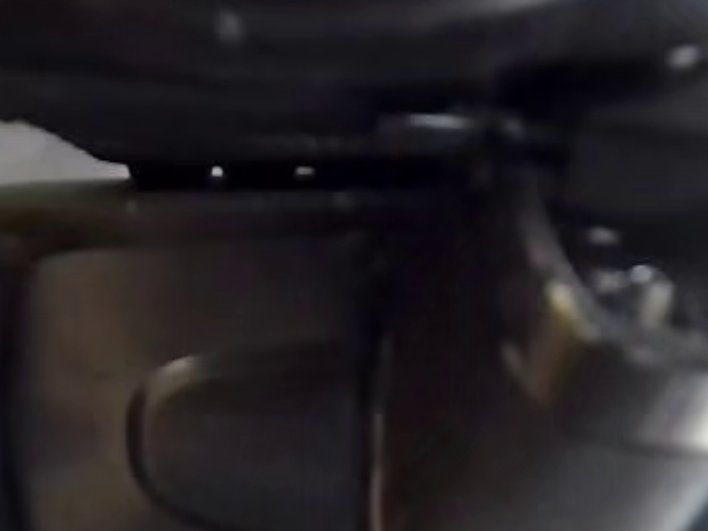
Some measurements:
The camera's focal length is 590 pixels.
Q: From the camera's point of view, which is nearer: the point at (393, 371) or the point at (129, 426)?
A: Closer: the point at (393, 371)
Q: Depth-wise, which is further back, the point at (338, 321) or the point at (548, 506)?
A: Looks like the point at (338, 321).
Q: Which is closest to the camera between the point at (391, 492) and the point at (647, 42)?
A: The point at (647, 42) is in front.
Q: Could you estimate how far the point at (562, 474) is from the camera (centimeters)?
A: It's 6.0 centimeters away.
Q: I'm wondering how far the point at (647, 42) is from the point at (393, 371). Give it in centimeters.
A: I get 4.7 centimeters.
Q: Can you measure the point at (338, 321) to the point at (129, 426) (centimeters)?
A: Estimated: 4.8 centimeters.
